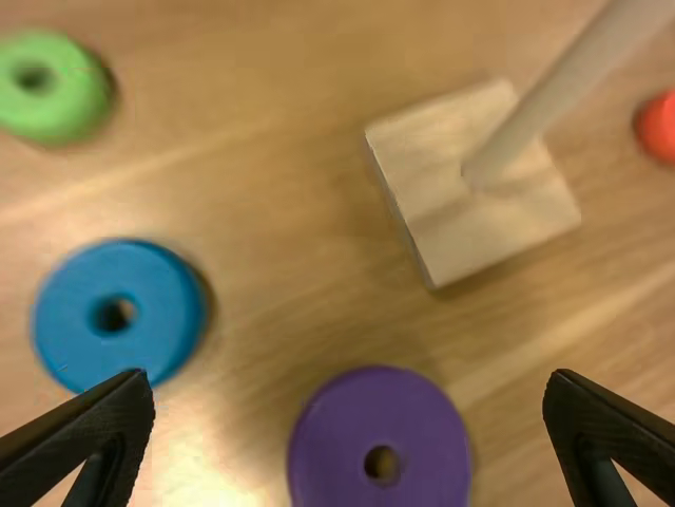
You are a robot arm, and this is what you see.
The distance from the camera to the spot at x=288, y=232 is 202mm.
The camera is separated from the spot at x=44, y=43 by 191mm.
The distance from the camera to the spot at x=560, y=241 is 216mm.
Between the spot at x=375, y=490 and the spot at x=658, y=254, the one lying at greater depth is the spot at x=658, y=254.
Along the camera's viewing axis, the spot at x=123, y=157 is 203mm out.
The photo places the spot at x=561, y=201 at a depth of 200mm.
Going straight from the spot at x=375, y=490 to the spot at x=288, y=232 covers 118mm.
